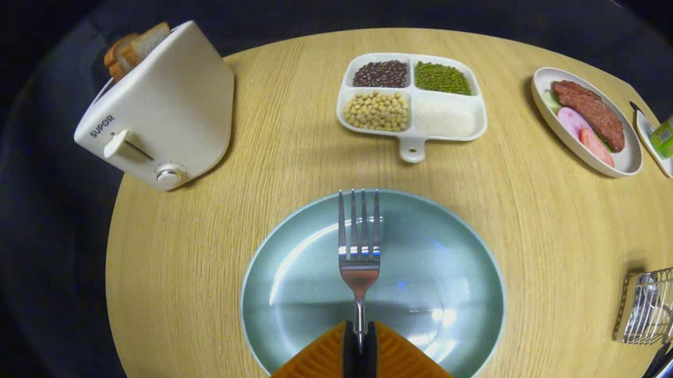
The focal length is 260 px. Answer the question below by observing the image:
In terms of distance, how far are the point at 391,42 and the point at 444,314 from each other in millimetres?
443

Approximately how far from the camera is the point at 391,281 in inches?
7.52

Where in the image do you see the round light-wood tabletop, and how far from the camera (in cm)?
(542, 227), 18.9 cm

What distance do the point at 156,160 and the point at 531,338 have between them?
418mm

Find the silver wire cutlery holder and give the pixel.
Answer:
[656, 304]

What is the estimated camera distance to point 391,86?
283 mm

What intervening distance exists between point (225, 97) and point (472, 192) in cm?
32.3

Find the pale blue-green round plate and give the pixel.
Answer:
[293,298]

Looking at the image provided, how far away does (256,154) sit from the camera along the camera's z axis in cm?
28.3

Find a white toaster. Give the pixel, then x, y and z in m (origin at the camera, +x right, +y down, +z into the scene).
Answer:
(165, 114), at (-0.152, -0.081, 0.181)

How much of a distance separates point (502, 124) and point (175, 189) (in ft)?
1.37

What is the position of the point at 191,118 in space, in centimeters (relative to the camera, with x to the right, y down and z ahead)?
(-14.1, -8.3, 21.2)

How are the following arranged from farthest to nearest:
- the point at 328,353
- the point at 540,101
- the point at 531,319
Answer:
1. the point at 540,101
2. the point at 531,319
3. the point at 328,353

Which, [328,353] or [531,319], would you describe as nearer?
[328,353]

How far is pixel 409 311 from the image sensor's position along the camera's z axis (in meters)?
0.18

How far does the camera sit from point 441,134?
245 millimetres

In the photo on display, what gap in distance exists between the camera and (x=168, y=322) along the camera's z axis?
0.713ft

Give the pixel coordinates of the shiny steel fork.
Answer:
[359,248]

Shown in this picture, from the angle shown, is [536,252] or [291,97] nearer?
[536,252]

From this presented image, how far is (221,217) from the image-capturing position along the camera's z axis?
0.26 metres

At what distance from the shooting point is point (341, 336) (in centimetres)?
11.2

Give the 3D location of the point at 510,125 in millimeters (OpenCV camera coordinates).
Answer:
(203, -97, 247)
